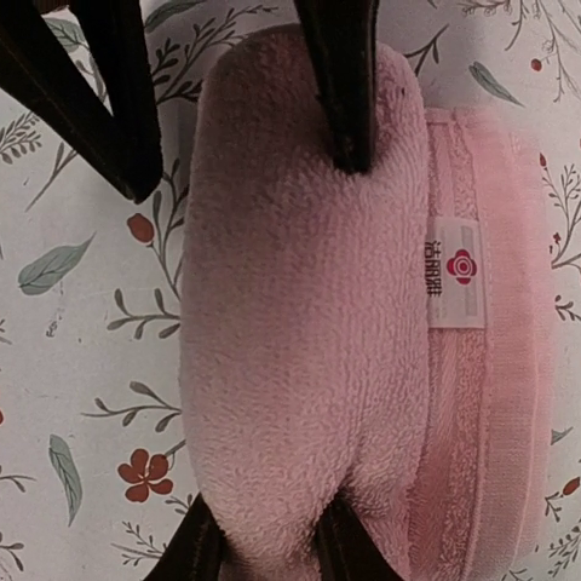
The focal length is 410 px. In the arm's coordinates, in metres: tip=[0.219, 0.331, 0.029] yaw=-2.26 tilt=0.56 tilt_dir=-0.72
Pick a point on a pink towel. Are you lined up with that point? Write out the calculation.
Pink towel: pixel (309, 404)
Spot straight below the gripper: (269, 499)
Error right in the image ≈ 0.007 m
Error up in the image ≈ 0.028 m
Image right, in the arm's axes = (cos(yaw), sin(yaw)) = (cos(-2.26), sin(-2.26)) = (-0.636, -0.772)
Image up, in the arm's axes = (-sin(yaw), cos(yaw)) = (0.772, -0.636)
Move = error right × image right + error up × image up = 0.007 × (-0.636, -0.772) + 0.028 × (0.772, -0.636) = (0.017, -0.023) m
Goal = tip + move = (0.219, 0.331) + (0.017, -0.023) = (0.236, 0.308) m
Distance to move = √(0.017² + (-0.023)²) = 0.029 m
Lined up (within 0.02 m)? 0.029 ≥ 0.02, so no
